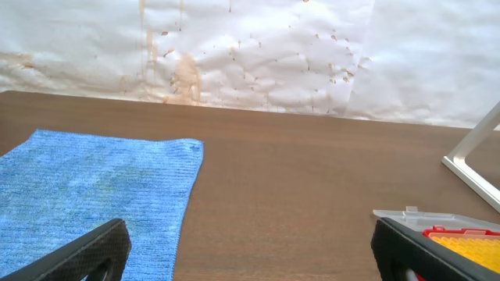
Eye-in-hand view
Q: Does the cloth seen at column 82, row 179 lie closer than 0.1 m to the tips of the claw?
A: no
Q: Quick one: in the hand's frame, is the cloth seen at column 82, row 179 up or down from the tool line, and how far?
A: down: 0.132 m
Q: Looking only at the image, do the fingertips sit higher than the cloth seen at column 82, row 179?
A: no
